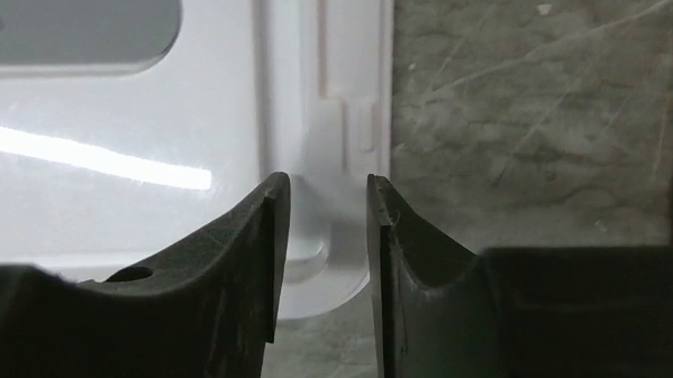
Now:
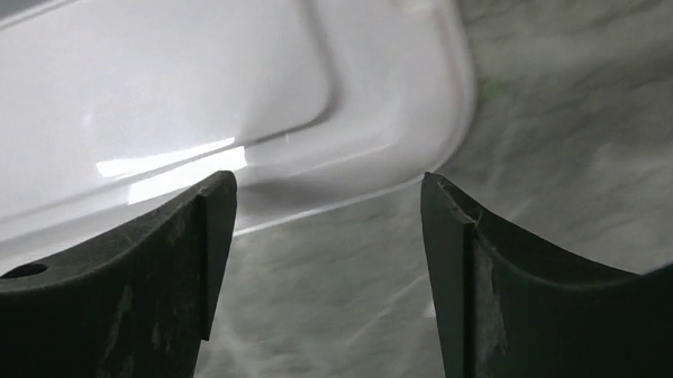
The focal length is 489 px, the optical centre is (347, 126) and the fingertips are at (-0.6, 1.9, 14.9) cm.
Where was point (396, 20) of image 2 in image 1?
[342, 180]
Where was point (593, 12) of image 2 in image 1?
[510, 198]
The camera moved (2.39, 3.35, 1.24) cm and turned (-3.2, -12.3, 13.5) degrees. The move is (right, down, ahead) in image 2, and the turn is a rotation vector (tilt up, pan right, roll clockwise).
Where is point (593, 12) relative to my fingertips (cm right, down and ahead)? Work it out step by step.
Same point in image 1: (510, 198)
Lens distortion: small
Without the rotation = (510, 198) rotated by (3.2, 12.3, -13.5) degrees = (647, 119)
Disparity in y = 119 - 12 = 107 px
Pixels from centre = 119 - 126 = -7 px
Depth = (focal length × move down - pixels from centre × move ahead) / disparity = (489 × 3.35 - (-7) × 1.24) / 107 = (1638.15 - (-8.68)) / 107 = 1646.83 / 107 = 15.4 cm
Right of the camera = (x - centre x) × depth / focal length = (593 - 347) × 15.4 / 489 = 7.7 cm
Down from the camera = (y - centre y) × depth / focal length = (12 - 126) × 15.4 / 489 = -3.6 cm
Offset = (right, down, depth) - fingertips = (7.7, -3.6, 15.4) - (-0.6, 1.9, 14.9) = (8.3, -5.5, 0.5) cm
Between the fingers? no
